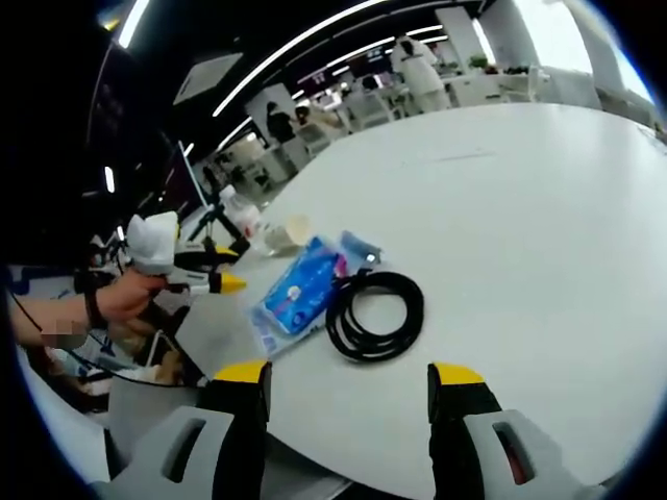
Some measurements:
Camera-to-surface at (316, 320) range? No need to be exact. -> Roughly 269 mm.
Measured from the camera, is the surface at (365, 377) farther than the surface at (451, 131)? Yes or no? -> No.
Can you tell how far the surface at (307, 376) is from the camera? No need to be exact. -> Roughly 226 mm.
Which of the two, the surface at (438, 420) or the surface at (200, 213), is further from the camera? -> The surface at (200, 213).
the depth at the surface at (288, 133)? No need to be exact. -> Roughly 2996 mm.
